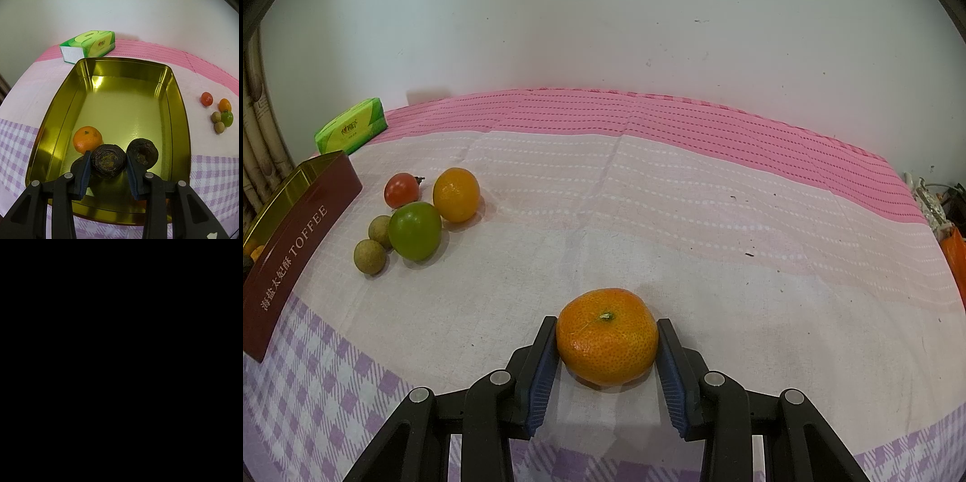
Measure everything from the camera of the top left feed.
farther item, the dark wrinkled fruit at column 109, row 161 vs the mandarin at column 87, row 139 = the mandarin
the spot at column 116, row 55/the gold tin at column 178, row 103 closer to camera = the gold tin at column 178, row 103
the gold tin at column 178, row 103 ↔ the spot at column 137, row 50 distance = 253 millimetres
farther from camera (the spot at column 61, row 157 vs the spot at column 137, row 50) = the spot at column 137, row 50
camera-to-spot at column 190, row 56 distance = 322 millimetres
